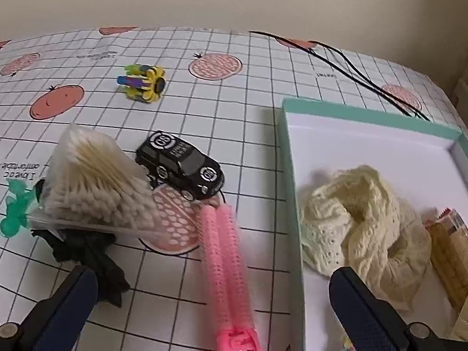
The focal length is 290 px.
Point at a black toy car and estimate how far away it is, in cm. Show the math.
Pixel: (169, 158)
Opposite edges: (138, 147), (219, 189)
Size in the image = sqrt((219 - 138)^2 + (189 - 147)^2) = 91 px
Real size ≈ 7.0 cm
Distance = focal length * real size / size in the image = 290 * 7.0 / 91 = 22.3 cm
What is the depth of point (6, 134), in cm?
26.7
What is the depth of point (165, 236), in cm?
19.6
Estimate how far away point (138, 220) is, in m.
0.185
